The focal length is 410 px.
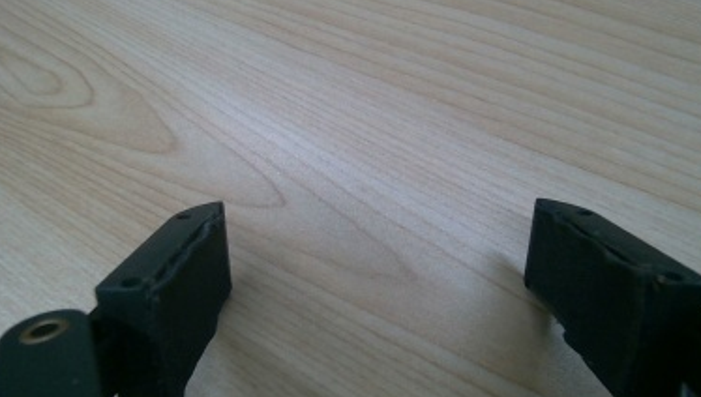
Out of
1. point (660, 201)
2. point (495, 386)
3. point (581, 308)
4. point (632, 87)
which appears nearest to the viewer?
point (581, 308)

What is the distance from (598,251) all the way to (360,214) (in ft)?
0.197

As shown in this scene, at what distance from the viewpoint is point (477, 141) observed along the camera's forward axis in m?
0.127

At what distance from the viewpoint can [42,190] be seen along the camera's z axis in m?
0.116

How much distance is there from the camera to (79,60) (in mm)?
142

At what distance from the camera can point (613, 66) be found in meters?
0.144

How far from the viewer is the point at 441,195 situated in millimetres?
117

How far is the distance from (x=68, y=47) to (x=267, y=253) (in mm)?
112

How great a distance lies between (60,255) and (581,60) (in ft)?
0.577

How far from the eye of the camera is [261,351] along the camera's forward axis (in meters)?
0.096

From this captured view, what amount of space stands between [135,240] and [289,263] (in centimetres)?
4.3

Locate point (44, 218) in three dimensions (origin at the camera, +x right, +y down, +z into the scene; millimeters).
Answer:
(-86, 5, 112)

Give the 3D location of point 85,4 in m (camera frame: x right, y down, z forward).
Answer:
(-0.104, -0.076, 0.156)

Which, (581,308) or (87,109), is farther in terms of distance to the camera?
(87,109)

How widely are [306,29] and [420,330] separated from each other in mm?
114

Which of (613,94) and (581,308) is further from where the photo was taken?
(613,94)

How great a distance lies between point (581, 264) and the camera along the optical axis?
0.238ft

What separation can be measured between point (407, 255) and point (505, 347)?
0.104 ft

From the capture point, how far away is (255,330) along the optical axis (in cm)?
9.8

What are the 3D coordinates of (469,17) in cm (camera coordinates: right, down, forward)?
(4.5, -6.9, 15.5)

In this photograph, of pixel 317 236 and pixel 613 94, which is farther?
pixel 613 94

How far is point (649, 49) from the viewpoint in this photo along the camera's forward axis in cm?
14.8

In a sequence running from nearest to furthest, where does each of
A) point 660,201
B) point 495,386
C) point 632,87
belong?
point 495,386 < point 660,201 < point 632,87
